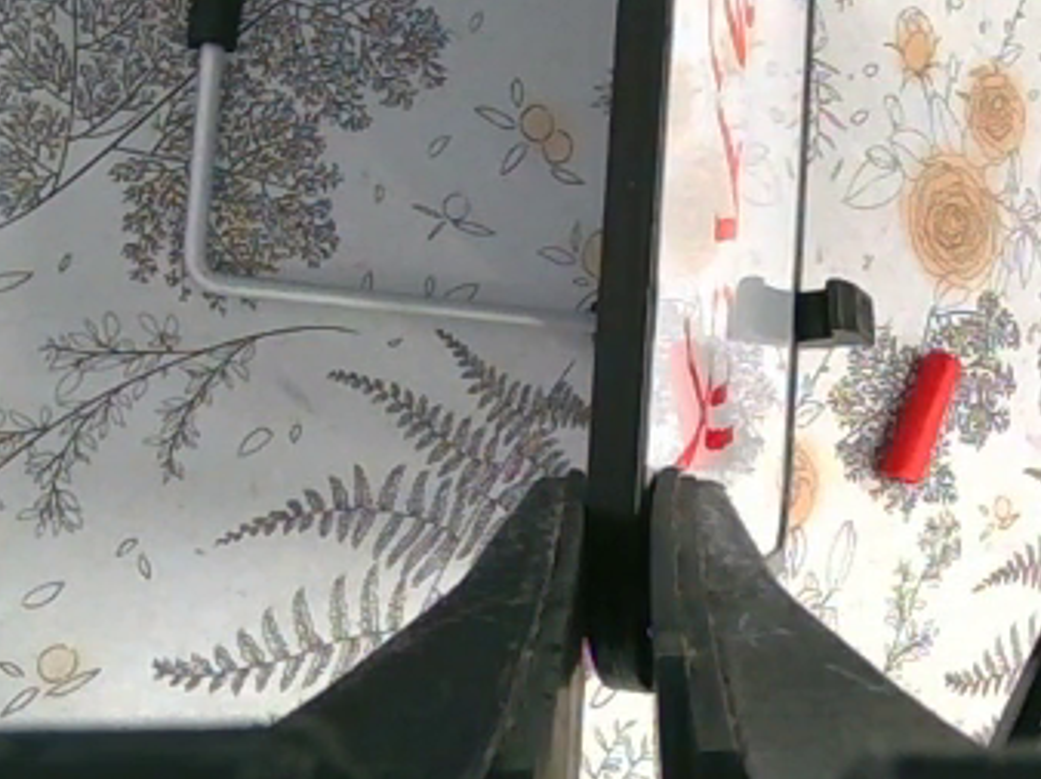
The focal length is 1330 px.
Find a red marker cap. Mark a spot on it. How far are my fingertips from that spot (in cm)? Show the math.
Where the fingertips would meet: pixel (633, 512), depth ≈ 14.9 cm
Red marker cap: pixel (931, 377), depth ≈ 39.4 cm
Forward = object depth - fingertip depth = 39.4 - 14.9 = 24.5 cm
Right of the fingertips ≈ 8.5 cm
Down from the fingertips ≈ -0.9 cm
Total distance = sqrt(forward^2 + right^2 + down^2) = sqrt(24.5^2 + 8.5^2 + (-0.9)^2) = 25.9 cm
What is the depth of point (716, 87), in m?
0.163
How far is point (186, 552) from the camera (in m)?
0.279
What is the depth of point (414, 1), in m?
0.314
